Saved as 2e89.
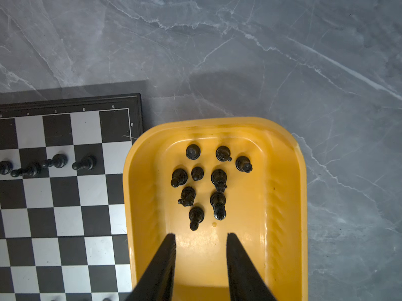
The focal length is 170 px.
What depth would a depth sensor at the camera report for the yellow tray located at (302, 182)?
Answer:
5.8 inches
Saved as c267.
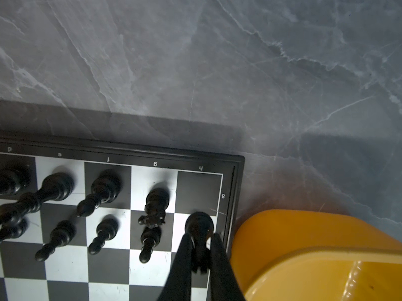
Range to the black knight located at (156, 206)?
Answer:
4.8 inches
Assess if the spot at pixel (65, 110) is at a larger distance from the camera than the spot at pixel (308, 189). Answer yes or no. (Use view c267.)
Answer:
no
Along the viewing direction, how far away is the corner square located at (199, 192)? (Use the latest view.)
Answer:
5.4 inches
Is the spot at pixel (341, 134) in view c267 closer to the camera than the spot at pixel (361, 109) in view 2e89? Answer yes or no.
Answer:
yes
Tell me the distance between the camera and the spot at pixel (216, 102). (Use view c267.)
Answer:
5.6 inches
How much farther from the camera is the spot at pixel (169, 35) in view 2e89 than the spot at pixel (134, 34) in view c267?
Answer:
2.9 inches
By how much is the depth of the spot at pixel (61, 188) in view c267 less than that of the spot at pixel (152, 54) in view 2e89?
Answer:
3.2 inches
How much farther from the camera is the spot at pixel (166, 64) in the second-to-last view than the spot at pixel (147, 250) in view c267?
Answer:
3.1 inches
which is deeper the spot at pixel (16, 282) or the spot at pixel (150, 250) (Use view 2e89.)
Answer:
the spot at pixel (16, 282)
